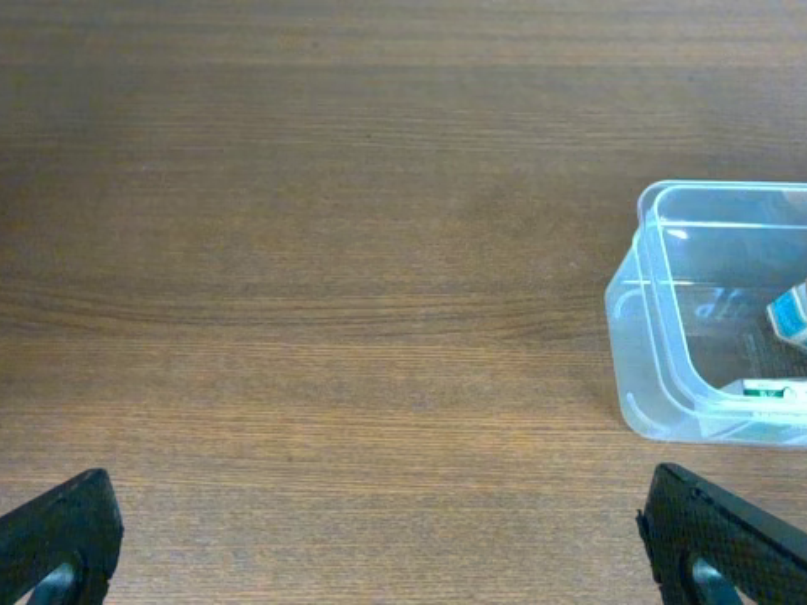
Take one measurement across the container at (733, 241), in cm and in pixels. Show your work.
Physical size: about 15.3 cm
Opposite edges: (762, 445), (769, 184)
Apparent size = sqrt((769 - 762)^2 + (445 - 184)^2) = 261 px
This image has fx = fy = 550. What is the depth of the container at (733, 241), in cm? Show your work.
Distance from the camera = focal length * physical size / apparent size = 550 * 15.3 / 261 = 32.2 cm
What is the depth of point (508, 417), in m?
0.34
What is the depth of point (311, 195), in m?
0.43
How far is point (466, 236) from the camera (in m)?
0.41
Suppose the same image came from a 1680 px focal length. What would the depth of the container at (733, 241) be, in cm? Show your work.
Distance from the camera = focal length * physical size / apparent size = 1680 * 15.3 / 261 = 98.5 cm
